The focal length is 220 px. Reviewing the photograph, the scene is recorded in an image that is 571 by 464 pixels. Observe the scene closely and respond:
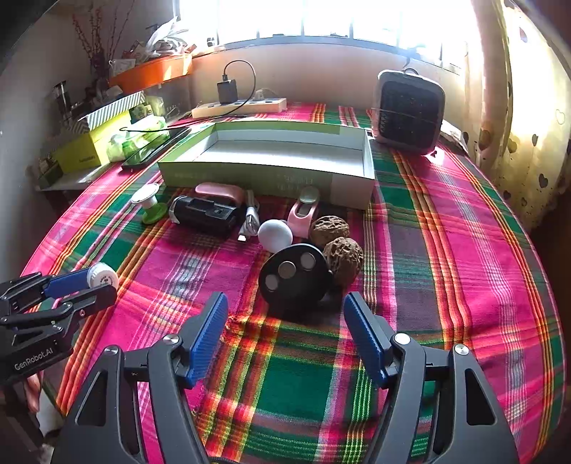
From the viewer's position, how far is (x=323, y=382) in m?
0.102

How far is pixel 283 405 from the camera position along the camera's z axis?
0.307 feet

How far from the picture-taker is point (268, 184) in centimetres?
20.7

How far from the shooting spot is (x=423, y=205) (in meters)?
0.204

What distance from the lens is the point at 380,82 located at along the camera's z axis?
0.247 metres

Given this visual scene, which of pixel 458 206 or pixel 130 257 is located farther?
pixel 458 206

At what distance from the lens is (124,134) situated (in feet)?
1.086

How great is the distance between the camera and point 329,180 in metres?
0.187

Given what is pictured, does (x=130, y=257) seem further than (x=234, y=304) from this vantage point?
Yes

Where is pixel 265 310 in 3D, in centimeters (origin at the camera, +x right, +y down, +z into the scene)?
(-1.2, 4.5, 13.5)

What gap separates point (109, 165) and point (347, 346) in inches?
21.13

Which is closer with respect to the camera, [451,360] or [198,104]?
[451,360]

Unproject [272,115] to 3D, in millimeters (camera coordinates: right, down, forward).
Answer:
(-27, -282, 444)

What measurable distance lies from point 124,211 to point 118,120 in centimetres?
36.0

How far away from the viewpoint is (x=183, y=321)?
0.129 metres

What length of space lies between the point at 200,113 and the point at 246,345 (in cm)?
59.0

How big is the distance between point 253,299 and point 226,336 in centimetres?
3.1
